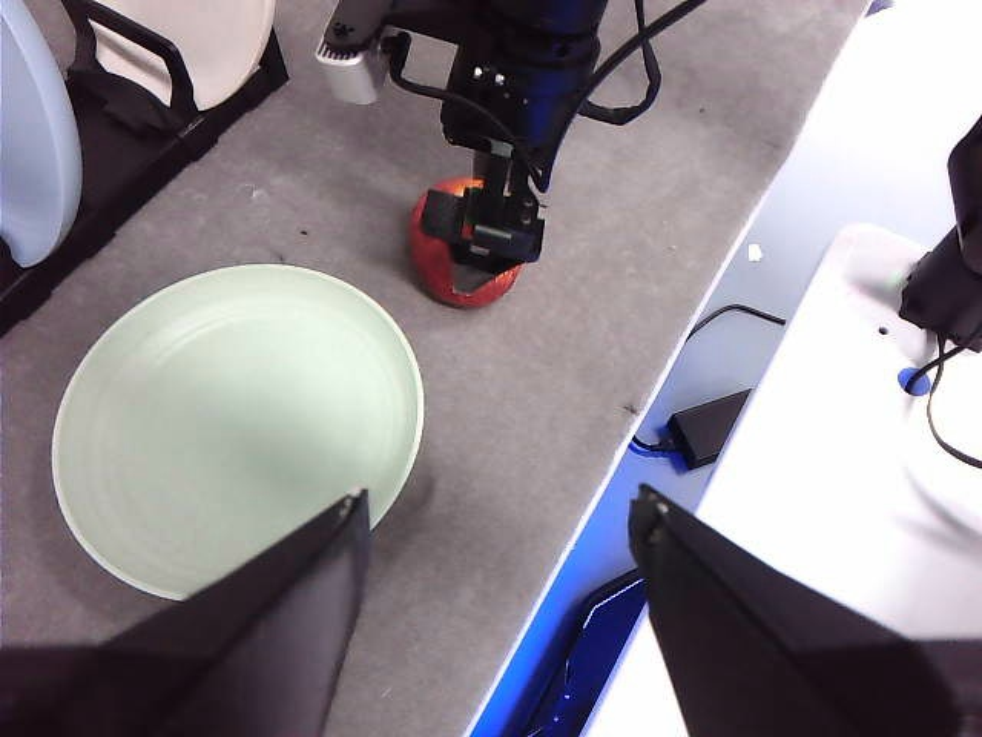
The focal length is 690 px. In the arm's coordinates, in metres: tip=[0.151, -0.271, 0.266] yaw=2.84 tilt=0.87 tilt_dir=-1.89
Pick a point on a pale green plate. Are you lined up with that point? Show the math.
Pale green plate: pixel (250, 395)
Going straight down, the gripper lands at: (497, 667)
Gap right in the picture ≈ -0.147 m
Gap up in the picture ≈ 0.149 m
Picture right, in the arm's axes = (cos(yaw), sin(yaw)) = (cos(2.84), sin(2.84)) = (-0.955, 0.297)
Picture up, in the arm's axes = (-sin(yaw), cos(yaw)) = (-0.297, -0.955)
Move = gap right · picture right + gap up · picture up = -0.147 · (-0.955, 0.297) + 0.149 · (-0.297, -0.955) = (0.096, -0.186) m
Target = tip + move = (0.151, -0.271) + (0.096, -0.186) = (0.247, -0.457) m
Distance to move = √(0.096² + (-0.186)²) = 0.209 m
Lined up (within 0.02 m)? 0.209 ≥ 0.02, so no
